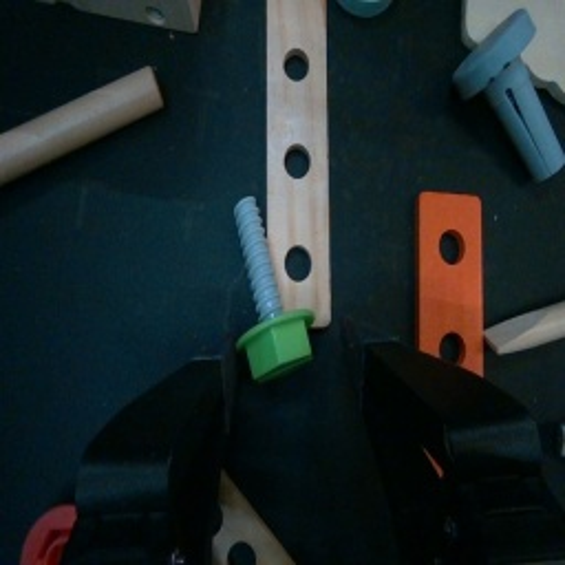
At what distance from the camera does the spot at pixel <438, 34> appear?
The depth at the spot at pixel <438, 34> is 0.144 m.
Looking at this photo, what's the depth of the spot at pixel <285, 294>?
The spot at pixel <285, 294> appears at a camera distance of 0.131 m.
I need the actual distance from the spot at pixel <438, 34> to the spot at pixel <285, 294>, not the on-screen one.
Measured point to point, the spot at pixel <438, 34> and the spot at pixel <285, 294> are 0.105 m apart.
